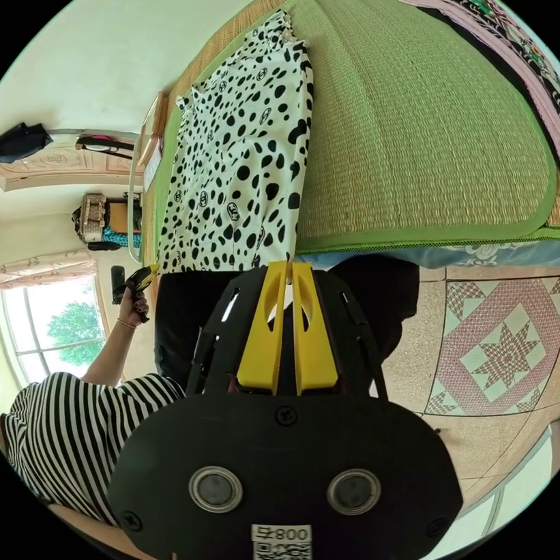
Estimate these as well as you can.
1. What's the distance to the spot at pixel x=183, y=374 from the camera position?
Approximately 18.6 inches.
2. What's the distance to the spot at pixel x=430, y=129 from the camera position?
Approximately 5.2 inches.
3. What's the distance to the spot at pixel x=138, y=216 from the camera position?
Approximately 84.7 inches.
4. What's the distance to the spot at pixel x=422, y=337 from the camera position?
Approximately 25.4 inches.
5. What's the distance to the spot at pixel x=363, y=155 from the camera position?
Approximately 7.5 inches.
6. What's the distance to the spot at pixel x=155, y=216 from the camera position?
Approximately 32.2 inches.
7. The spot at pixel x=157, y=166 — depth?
Approximately 30.5 inches.
